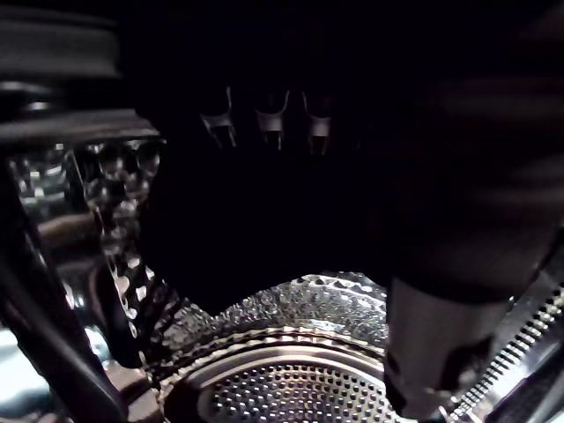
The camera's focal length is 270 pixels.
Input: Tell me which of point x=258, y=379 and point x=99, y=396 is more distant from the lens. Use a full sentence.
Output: Between point x=258, y=379 and point x=99, y=396, the more distant from the lens is point x=258, y=379.
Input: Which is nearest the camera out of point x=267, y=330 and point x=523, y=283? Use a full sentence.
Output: Weighing point x=267, y=330 against point x=523, y=283 for camera distance, the nearer is point x=523, y=283.
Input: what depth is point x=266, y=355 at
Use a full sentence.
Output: Looking through the camera, point x=266, y=355 is about 43.0 cm away.
